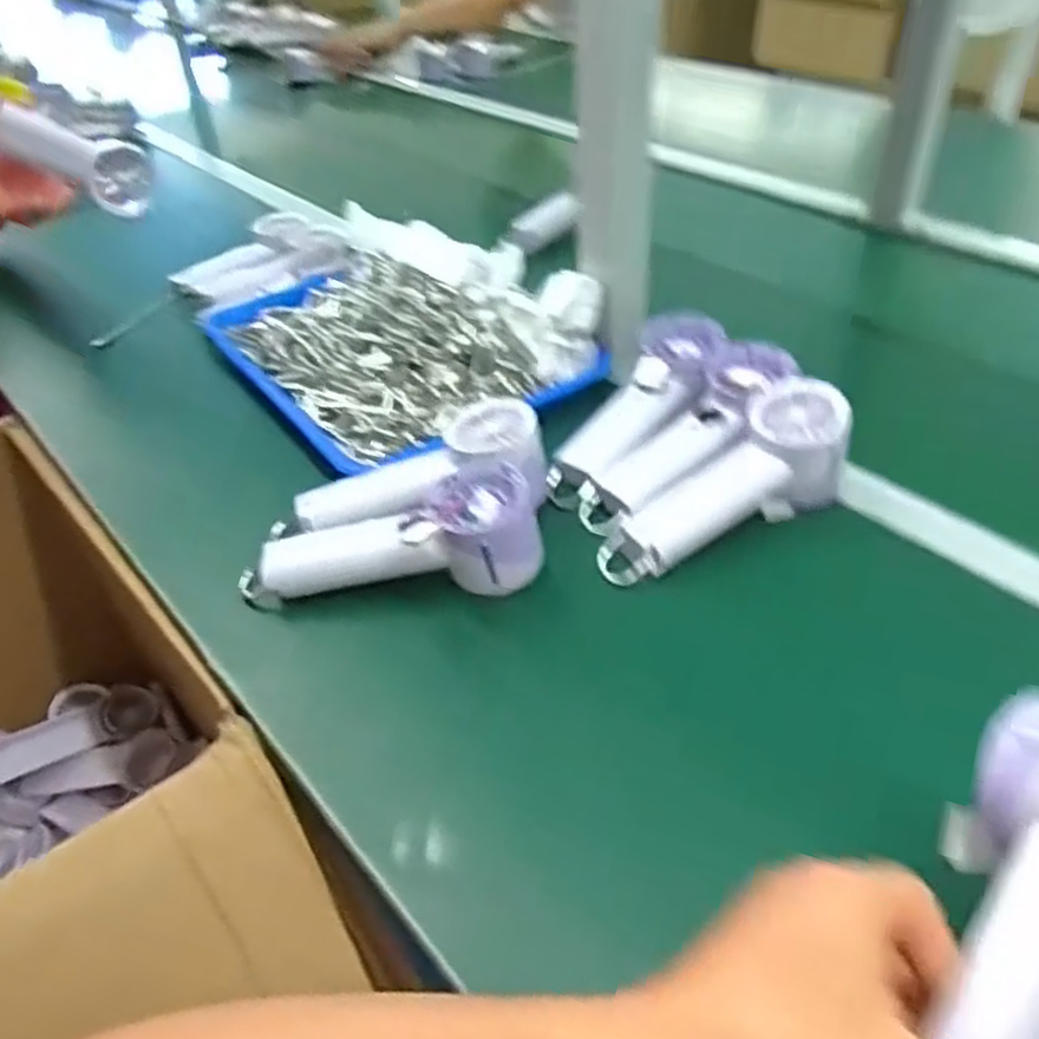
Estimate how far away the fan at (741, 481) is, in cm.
58.6
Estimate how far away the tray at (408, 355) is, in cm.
76.1
